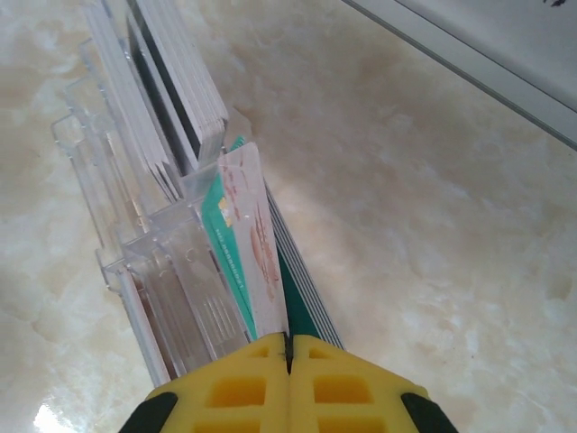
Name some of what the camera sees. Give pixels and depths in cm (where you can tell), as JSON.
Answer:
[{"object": "clear stand", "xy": [134, 253]}, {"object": "pale card", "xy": [255, 244]}, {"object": "teal card", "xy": [225, 262], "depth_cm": 15.1}]

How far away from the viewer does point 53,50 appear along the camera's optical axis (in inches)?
10.44

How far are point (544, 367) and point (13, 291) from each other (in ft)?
1.106

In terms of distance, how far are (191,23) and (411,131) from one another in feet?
0.592

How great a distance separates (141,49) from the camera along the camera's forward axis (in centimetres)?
14.4

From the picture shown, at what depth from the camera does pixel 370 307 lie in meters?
0.219

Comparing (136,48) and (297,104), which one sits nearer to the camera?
(136,48)

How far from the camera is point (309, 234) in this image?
9.04 inches

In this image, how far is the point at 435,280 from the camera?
0.723 feet

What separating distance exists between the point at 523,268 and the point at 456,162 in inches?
3.06

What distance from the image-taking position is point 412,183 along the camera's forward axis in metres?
0.232

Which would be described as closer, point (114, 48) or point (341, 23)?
point (114, 48)

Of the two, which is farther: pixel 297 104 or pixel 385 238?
pixel 297 104

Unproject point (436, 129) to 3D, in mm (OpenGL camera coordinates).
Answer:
(100, 61, -238)

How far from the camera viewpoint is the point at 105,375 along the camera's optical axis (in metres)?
0.220

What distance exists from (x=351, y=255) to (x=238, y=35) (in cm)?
17.9

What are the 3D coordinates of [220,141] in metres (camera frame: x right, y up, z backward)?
(-0.024, 0.028, -0.126)

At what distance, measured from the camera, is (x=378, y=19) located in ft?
0.840
